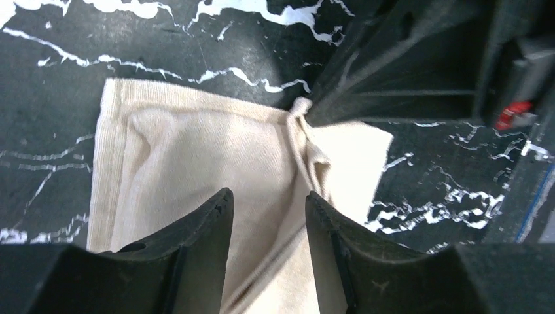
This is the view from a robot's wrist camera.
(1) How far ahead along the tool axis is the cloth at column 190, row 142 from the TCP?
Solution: Around 14 mm
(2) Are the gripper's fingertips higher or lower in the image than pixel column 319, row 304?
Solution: Higher
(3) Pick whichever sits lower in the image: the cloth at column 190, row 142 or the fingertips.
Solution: The fingertips
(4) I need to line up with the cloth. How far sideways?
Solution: 38 mm left
